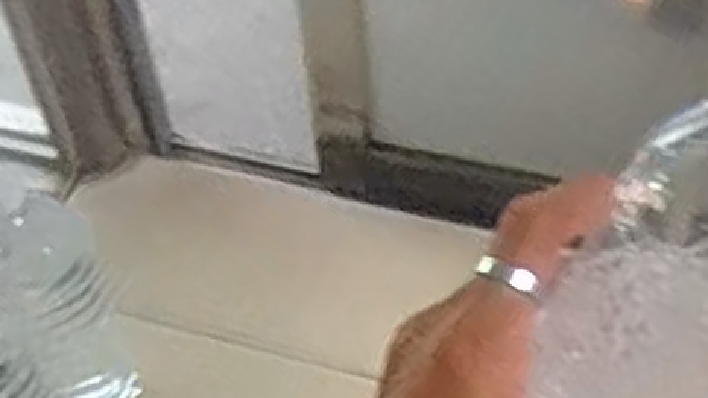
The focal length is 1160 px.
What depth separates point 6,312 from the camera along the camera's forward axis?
0.691 meters

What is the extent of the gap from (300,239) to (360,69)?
15.3 cm

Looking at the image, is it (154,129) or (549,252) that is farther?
(154,129)

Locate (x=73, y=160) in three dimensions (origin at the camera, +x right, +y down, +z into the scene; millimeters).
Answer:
(-246, -34, 1015)

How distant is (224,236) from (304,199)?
7.6 cm

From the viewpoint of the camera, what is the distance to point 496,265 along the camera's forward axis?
350 millimetres

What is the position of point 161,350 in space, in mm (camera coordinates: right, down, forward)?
(-143, 113, 860)

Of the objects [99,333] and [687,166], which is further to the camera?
[99,333]

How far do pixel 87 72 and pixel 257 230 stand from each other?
192 mm

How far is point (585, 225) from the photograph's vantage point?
1.151ft

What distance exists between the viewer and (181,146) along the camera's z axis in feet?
3.560

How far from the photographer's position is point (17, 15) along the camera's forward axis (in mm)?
908

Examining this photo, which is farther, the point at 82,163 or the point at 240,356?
the point at 82,163

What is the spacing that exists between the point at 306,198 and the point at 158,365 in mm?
213

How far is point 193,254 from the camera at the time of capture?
954 mm

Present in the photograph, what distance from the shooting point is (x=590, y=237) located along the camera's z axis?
351 mm

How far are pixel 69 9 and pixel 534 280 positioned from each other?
65.5 cm

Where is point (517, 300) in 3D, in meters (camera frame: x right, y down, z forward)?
(0.049, 0.030, 0.347)

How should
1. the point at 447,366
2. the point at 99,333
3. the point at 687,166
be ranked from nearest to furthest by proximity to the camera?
the point at 687,166 → the point at 447,366 → the point at 99,333

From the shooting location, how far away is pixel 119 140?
1.012m

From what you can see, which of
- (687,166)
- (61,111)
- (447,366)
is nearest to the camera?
(687,166)

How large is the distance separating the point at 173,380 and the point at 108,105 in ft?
0.848

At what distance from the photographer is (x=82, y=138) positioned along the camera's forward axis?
0.996 metres
